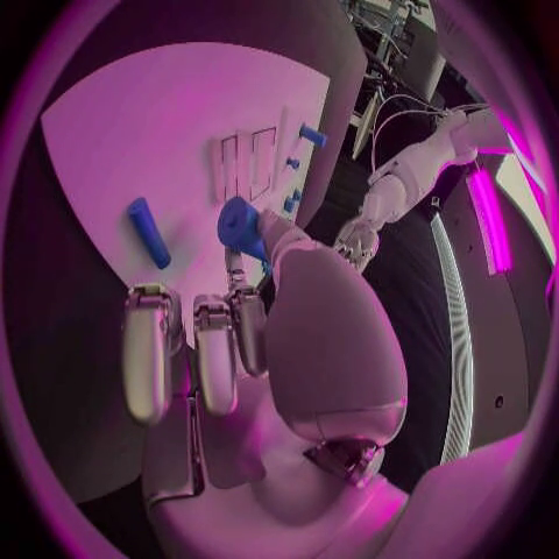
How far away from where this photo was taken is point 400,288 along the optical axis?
1.167 metres

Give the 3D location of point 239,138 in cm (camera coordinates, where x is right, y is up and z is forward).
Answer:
(-3.4, 10.3, 12.0)

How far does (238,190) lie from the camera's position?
0.157 metres

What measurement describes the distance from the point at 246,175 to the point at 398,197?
0.342m

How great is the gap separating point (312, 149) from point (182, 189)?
1.027ft

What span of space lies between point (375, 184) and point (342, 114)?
240 millimetres

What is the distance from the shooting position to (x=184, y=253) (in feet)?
0.479

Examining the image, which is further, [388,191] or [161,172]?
[388,191]

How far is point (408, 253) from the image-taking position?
1422 mm

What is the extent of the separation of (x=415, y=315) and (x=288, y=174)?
5.012 feet

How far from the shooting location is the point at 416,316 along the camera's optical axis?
3.510 feet

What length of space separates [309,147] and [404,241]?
1.918 meters

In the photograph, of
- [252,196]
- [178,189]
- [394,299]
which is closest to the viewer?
[178,189]

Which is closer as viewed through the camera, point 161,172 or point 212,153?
point 161,172

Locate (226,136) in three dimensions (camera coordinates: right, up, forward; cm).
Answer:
(-4.7, 10.8, 12.2)

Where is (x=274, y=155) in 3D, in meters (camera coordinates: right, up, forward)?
(-0.003, 0.139, 0.196)

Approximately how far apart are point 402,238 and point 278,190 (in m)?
1.991

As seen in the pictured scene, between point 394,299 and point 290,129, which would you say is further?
point 394,299

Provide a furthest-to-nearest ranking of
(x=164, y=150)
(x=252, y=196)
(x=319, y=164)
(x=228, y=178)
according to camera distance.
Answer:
(x=319, y=164) → (x=252, y=196) → (x=228, y=178) → (x=164, y=150)

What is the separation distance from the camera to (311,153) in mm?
313

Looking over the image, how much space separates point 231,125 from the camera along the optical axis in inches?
4.57

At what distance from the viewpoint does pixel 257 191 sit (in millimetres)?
181

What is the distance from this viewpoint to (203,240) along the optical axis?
0.536 ft
